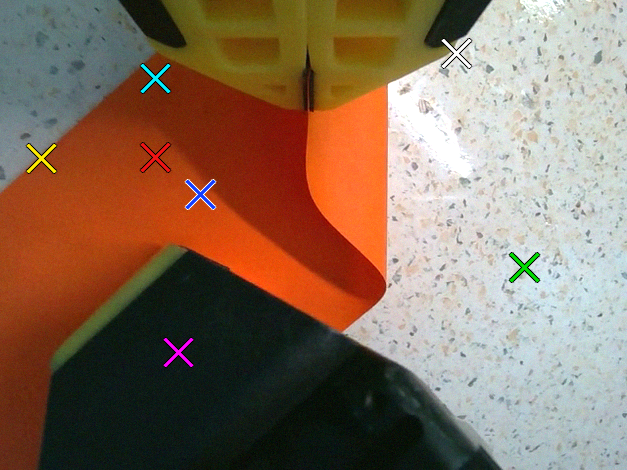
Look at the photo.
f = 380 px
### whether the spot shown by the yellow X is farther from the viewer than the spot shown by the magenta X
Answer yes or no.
Yes.

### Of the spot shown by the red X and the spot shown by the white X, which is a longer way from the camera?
The spot shown by the white X.

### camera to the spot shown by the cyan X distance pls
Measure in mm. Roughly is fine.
105 mm.

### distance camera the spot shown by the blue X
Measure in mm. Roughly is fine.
113 mm.

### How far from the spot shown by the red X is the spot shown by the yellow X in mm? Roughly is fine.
28 mm.

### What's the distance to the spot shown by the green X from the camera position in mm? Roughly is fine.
147 mm.

